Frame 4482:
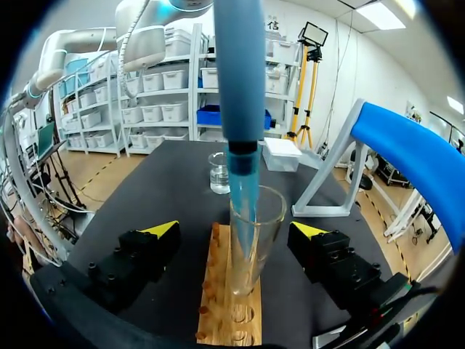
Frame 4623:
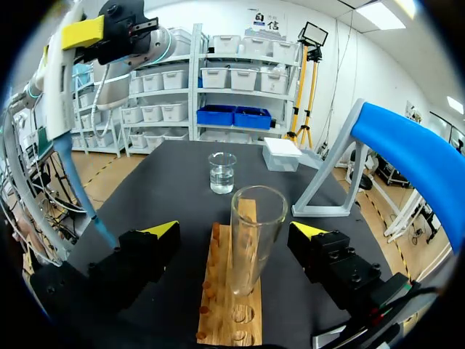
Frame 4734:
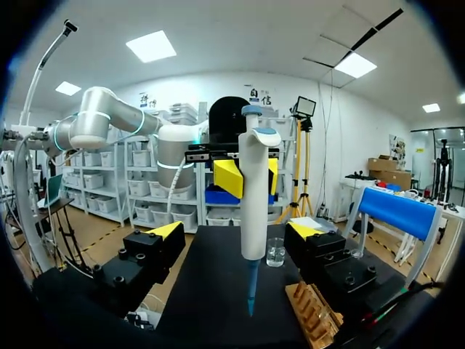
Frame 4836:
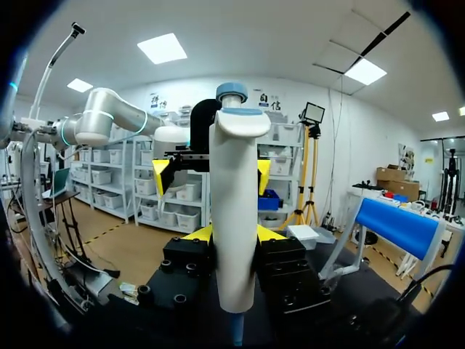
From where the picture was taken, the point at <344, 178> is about 2.3 metres away.
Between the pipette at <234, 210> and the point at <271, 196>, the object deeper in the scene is the point at <271, 196>.
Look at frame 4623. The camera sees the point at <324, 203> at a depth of 0.4 metres.
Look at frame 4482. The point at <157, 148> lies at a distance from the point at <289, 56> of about 1.6 metres.
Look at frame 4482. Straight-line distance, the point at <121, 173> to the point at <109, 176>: 0.2 metres.
